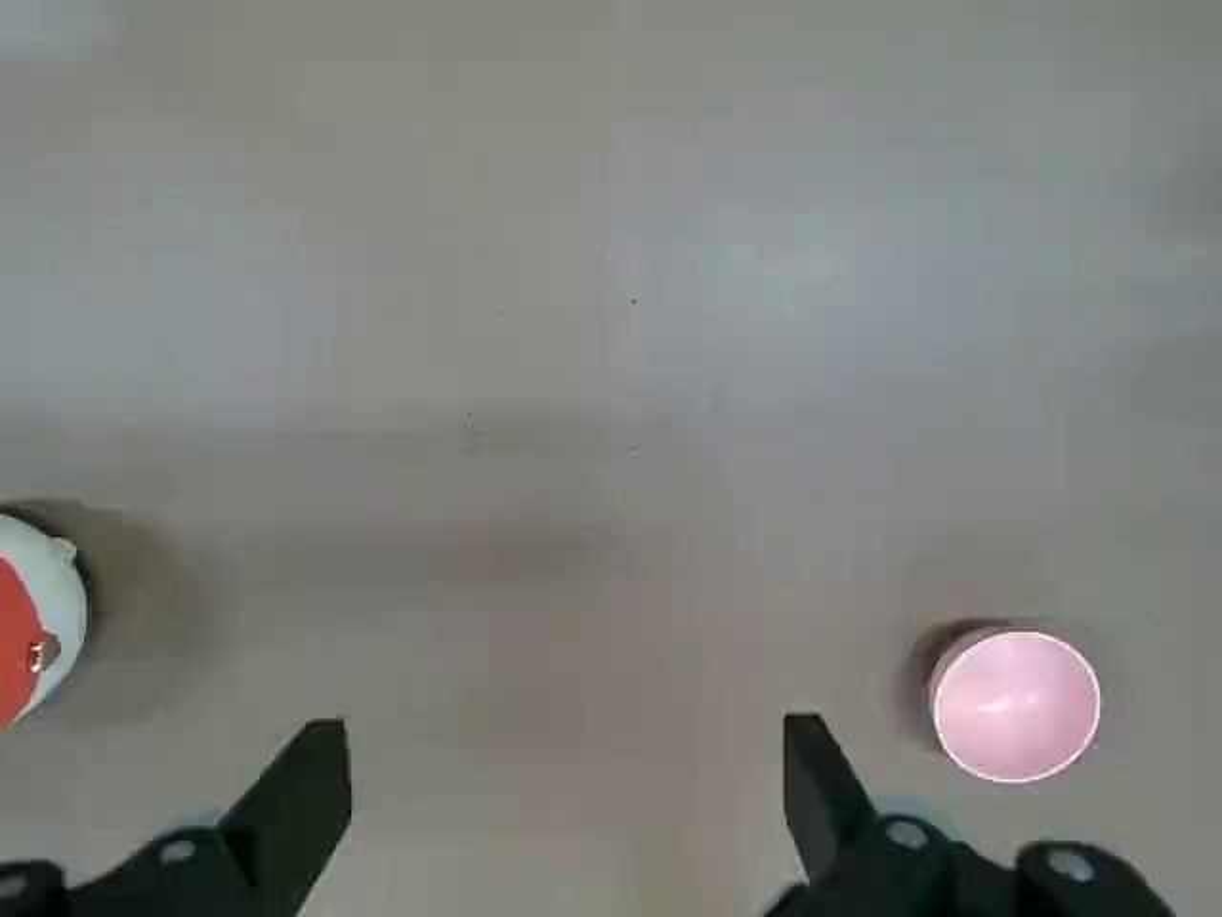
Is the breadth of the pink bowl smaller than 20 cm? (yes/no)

yes

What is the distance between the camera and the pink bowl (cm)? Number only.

58.5

